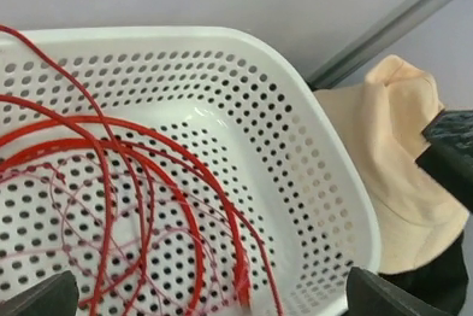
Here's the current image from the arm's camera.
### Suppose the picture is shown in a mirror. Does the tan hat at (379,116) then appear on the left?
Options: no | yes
yes

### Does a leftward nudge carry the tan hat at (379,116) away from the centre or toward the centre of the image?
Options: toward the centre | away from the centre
toward the centre

